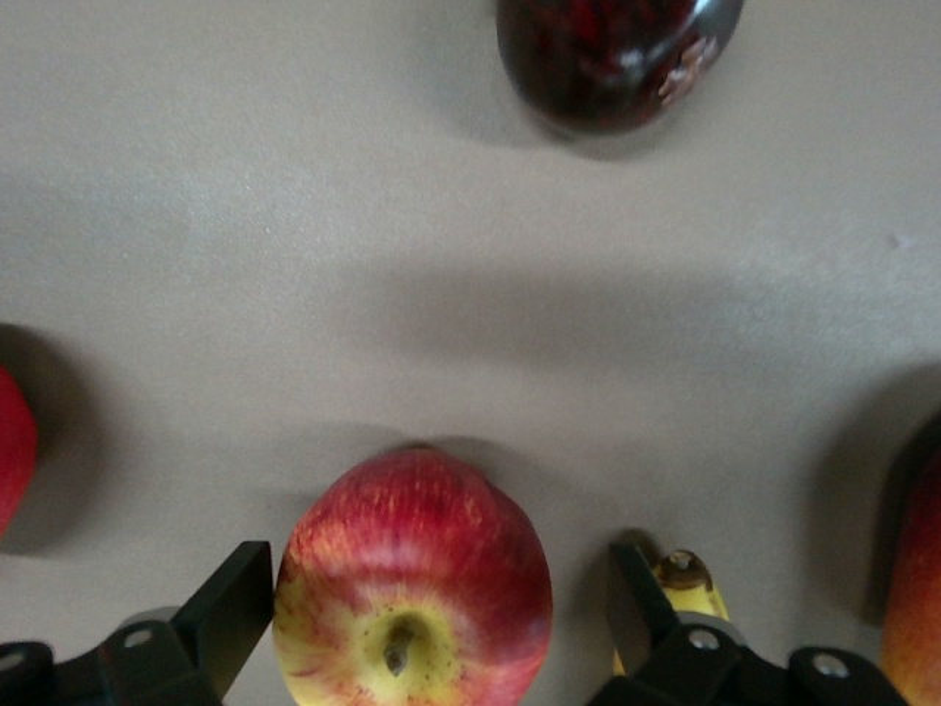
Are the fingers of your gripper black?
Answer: Yes, they're black.
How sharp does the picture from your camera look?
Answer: It looks a little soft and grainy rather than crisp.
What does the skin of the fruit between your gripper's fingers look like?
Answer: Red with yellow patches and streaks
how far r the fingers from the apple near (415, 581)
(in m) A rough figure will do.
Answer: 0.04 m.
